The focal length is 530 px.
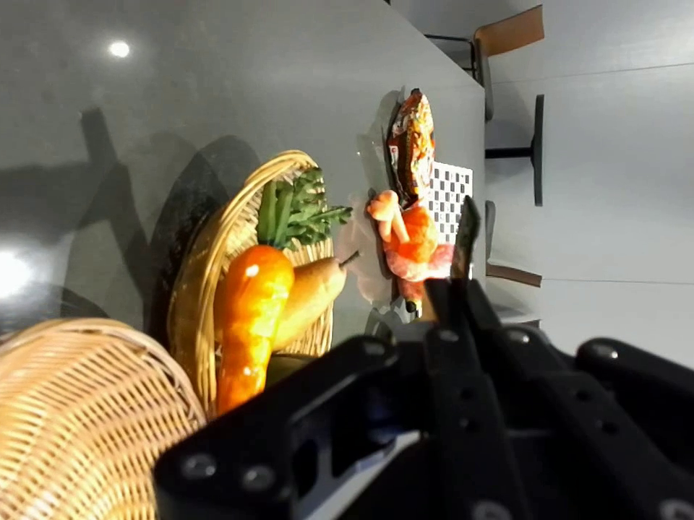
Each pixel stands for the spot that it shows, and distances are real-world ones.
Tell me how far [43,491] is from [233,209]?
169mm

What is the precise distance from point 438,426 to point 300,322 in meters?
0.242

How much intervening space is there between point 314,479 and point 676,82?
10.862 ft

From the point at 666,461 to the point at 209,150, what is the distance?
36.2 centimetres

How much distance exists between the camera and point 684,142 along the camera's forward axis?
277.4 cm

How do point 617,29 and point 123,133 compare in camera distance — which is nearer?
point 123,133

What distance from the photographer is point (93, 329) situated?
0.227m

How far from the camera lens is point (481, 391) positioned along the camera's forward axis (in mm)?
98

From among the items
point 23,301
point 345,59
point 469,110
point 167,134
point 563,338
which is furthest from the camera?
point 563,338

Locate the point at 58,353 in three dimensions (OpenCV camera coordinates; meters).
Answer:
(-0.123, 0.040, 0.230)

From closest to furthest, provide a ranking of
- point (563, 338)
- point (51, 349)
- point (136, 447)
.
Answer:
point (51, 349), point (136, 447), point (563, 338)

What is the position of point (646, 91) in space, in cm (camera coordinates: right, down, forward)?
(161.5, -91.1, 282.0)

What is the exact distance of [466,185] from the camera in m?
1.072

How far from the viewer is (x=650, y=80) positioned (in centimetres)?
280.2

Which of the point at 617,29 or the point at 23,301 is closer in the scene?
the point at 23,301

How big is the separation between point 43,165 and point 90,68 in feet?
0.208

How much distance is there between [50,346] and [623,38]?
10.830 feet

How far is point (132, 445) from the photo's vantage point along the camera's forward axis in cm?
28.8

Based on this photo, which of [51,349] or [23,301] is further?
[23,301]

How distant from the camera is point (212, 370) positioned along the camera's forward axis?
11.43 inches

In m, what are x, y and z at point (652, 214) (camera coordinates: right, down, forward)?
(1.681, -0.249, 2.878)

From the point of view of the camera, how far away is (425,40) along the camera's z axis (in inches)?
38.43

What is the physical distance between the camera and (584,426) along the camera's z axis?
0.290 feet
